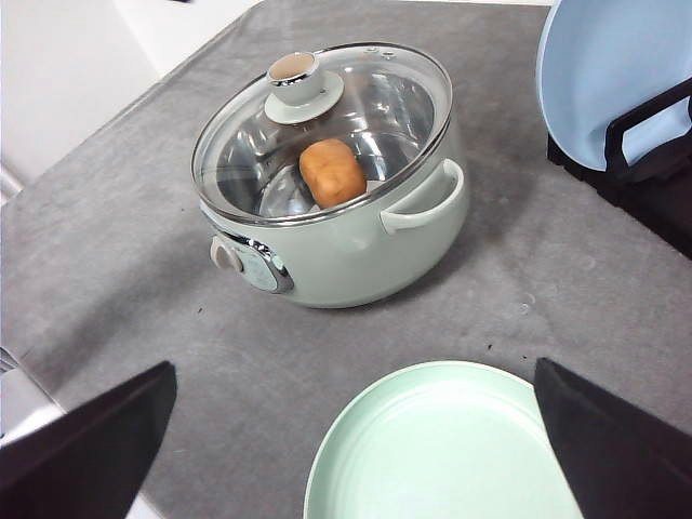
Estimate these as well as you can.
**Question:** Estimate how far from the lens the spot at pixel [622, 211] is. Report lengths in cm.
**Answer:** 45.8 cm

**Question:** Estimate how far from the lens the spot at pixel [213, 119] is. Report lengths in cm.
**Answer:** 48.2 cm

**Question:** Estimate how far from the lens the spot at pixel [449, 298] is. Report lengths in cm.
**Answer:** 44.8 cm

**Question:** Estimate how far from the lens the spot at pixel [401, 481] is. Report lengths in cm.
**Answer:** 35.5 cm

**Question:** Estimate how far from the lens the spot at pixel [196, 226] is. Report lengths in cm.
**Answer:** 61.5 cm

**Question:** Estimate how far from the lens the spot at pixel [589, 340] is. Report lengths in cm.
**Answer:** 39.0 cm

